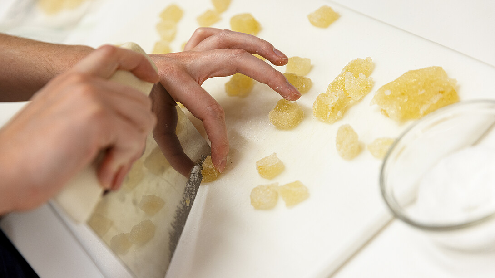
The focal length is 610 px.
the uncut gummy block near <416, 94>, width
[centimeters]
Answer:
Approx. 3.3 cm
I need the length of the uncut gummy block near <416, 94>. [centimeters]
Answer:
Approx. 6.0 cm
What's the depth to the uncut gummy block near <416, 94>? [centimeters]
Answer:
Approx. 41.8 cm
